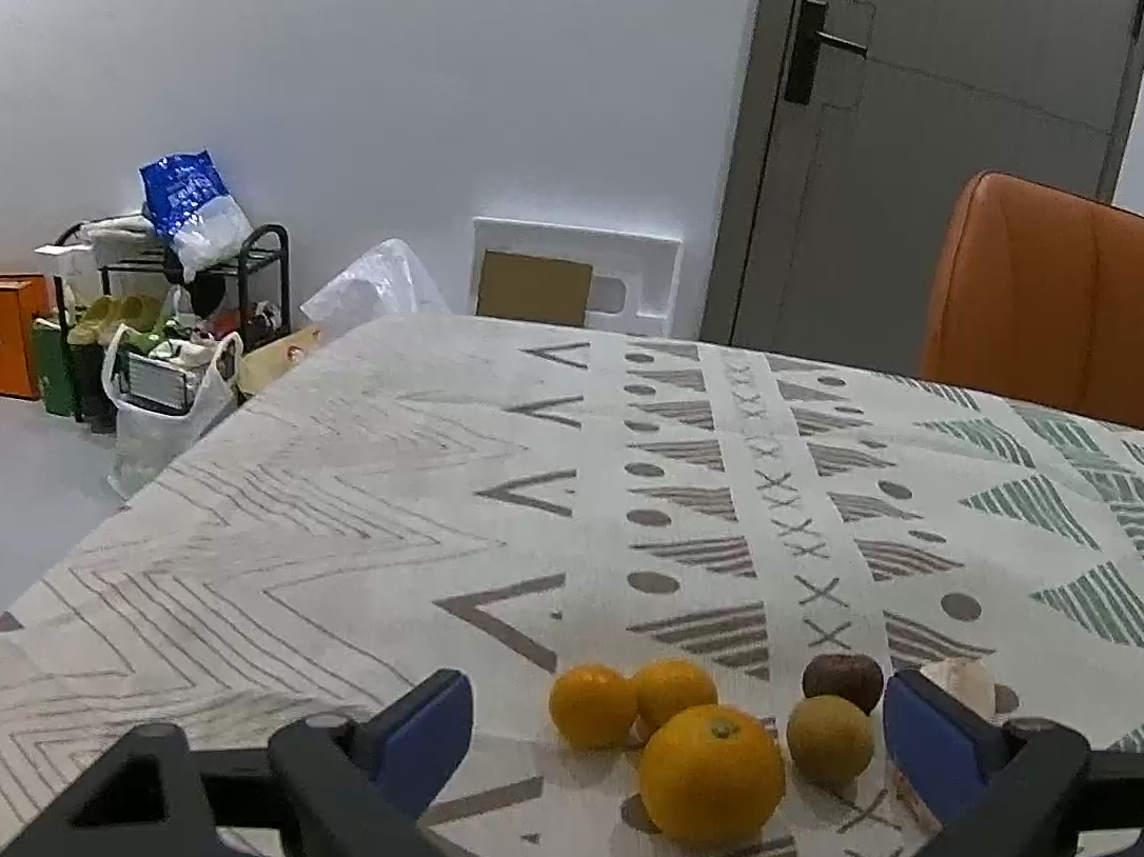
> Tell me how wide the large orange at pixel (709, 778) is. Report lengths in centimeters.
About 3.8 centimeters.
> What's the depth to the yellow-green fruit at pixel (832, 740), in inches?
Maybe 8.5 inches.
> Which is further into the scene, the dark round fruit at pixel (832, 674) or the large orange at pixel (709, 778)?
I'd go with the dark round fruit.
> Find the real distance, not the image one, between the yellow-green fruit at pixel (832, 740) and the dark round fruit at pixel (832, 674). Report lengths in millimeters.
Looks like 28 millimeters.
